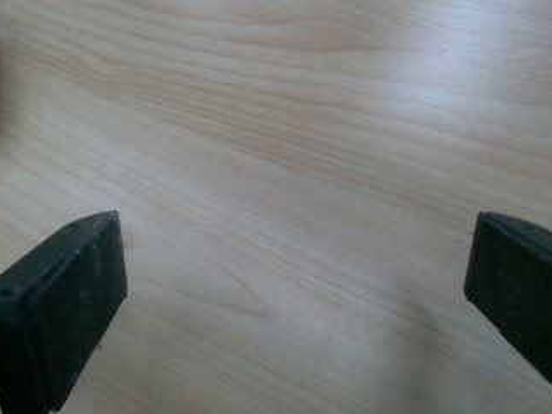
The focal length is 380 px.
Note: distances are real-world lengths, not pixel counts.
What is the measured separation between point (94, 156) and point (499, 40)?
18.0 cm

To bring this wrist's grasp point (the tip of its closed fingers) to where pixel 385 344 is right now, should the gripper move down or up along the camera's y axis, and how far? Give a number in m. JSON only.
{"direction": "down", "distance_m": 0.032}

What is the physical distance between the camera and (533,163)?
0.449 feet

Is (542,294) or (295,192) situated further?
(295,192)

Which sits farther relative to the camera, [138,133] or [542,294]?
[138,133]

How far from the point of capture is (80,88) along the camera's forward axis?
151mm

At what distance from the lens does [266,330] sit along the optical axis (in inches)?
4.16

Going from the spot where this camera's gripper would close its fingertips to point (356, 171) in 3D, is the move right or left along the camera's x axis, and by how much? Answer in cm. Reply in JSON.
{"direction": "right", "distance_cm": 2.3}

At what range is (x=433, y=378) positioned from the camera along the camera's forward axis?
100mm

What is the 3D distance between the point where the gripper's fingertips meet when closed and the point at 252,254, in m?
0.02

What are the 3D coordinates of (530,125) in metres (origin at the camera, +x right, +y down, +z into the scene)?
(0.098, -0.031, 0.146)

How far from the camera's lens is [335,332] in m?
0.11

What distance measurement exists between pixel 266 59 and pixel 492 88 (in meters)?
0.09

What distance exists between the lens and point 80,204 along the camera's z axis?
0.12m

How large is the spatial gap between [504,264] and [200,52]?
14.1 cm

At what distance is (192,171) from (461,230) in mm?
92

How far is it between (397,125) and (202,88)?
0.08 metres

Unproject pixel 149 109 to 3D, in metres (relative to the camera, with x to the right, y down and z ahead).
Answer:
(-0.050, -0.038, 0.146)

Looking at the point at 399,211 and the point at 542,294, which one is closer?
the point at 542,294

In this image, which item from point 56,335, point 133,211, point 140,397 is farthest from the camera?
point 133,211

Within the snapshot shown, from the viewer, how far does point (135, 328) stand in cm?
10.5

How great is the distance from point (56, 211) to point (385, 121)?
0.402 feet

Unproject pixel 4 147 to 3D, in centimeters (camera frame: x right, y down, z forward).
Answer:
(-10.1, -2.2, 13.5)

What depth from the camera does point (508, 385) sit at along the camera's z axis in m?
0.10

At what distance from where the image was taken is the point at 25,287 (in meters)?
0.06

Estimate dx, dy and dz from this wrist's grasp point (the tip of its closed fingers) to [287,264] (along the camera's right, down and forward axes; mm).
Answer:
(-2, 11, 3)

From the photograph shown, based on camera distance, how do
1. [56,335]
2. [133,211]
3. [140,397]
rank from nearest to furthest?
[56,335]
[140,397]
[133,211]
